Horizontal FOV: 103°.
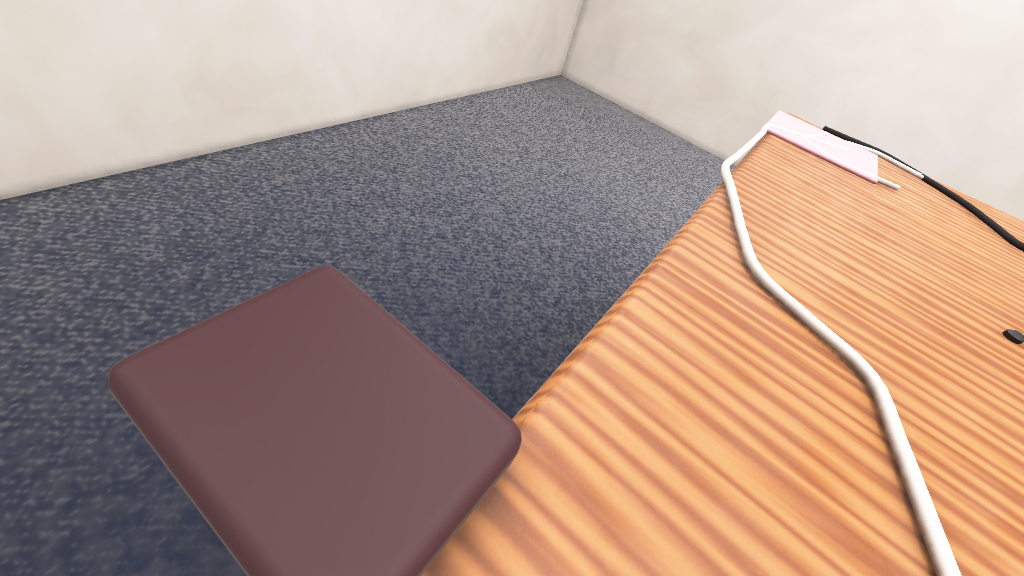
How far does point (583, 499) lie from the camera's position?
248mm

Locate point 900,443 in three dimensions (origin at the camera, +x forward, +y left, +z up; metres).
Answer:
(0.331, -0.313, -0.125)

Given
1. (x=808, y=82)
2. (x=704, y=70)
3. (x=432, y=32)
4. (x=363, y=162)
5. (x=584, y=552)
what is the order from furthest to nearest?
(x=704, y=70) > (x=808, y=82) > (x=432, y=32) > (x=363, y=162) > (x=584, y=552)

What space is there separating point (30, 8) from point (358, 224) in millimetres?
910

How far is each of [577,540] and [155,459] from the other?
99.1 centimetres

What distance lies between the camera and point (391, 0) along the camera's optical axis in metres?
1.747

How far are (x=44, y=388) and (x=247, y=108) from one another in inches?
43.90

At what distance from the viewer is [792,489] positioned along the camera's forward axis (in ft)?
0.948

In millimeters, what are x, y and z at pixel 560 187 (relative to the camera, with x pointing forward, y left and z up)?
(1998, -236, 489)

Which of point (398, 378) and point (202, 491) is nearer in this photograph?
point (202, 491)

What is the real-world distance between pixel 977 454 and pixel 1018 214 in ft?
9.390

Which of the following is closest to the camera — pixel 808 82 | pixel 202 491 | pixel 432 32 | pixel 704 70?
pixel 202 491

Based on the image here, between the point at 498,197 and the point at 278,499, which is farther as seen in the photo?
the point at 498,197

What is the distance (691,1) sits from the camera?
251.3cm

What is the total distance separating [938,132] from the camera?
214.8 cm

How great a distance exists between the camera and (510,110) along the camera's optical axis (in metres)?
2.494

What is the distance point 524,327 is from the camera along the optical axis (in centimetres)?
132.1

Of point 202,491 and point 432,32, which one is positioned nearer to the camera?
point 202,491

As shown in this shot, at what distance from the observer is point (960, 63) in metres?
1.999

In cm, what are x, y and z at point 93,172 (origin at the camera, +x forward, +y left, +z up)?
(129.7, 132.1, 36.5)

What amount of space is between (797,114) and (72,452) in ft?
10.986

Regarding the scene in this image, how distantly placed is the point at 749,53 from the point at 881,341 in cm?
269.6

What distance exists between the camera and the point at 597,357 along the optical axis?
329 millimetres
